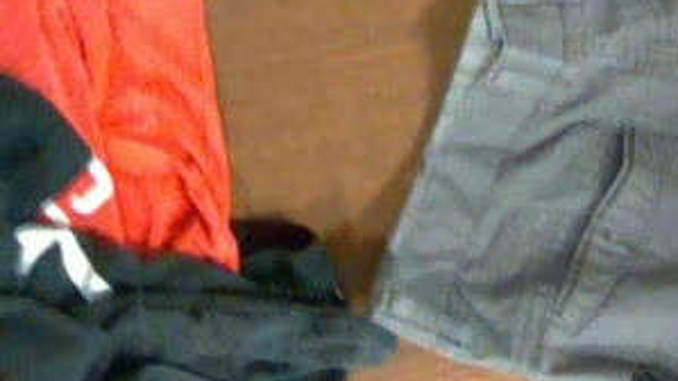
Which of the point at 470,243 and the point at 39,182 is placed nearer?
the point at 39,182

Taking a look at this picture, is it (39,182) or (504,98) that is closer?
(39,182)

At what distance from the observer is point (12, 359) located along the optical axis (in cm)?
34.2

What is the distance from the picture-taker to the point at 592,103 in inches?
17.12

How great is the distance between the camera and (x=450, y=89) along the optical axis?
1.425 ft

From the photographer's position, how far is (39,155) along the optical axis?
386mm

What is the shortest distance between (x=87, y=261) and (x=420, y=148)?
19.8 cm

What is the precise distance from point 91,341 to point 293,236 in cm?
12.6

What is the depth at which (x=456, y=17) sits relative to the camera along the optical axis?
437mm

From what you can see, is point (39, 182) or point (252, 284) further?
point (252, 284)

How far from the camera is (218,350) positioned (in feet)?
1.314

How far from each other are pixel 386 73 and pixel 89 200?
0.607ft

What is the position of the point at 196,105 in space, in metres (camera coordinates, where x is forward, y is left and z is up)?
(0.426, 0.083, 0.050)

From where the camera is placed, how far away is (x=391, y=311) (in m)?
0.404

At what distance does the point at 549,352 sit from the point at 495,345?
3.1 cm

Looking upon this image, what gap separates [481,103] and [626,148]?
90 millimetres

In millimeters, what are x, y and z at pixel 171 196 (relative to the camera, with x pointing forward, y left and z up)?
(424, 97, -3)

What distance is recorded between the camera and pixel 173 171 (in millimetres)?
422

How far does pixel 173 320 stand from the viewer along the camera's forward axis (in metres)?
0.385

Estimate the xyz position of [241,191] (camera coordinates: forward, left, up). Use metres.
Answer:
(0.435, 0.058, 0.000)

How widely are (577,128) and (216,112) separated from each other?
0.697ft
